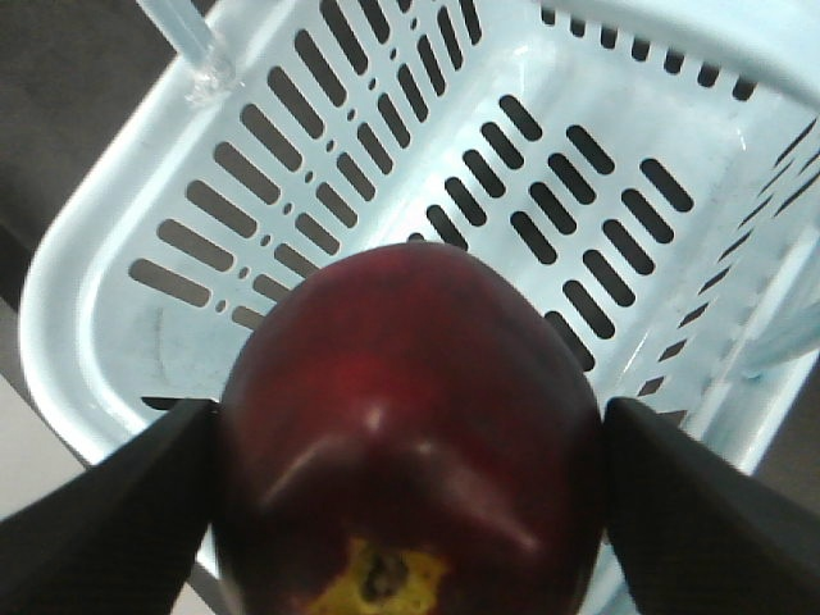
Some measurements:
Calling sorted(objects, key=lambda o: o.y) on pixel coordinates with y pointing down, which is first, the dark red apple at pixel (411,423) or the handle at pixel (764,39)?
the handle
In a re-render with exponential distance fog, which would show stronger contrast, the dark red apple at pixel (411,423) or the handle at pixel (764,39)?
the dark red apple
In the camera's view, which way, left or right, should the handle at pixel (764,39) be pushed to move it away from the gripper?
right
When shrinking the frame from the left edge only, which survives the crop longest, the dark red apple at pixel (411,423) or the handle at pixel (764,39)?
the handle
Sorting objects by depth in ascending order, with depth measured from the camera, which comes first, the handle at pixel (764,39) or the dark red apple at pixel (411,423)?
the dark red apple
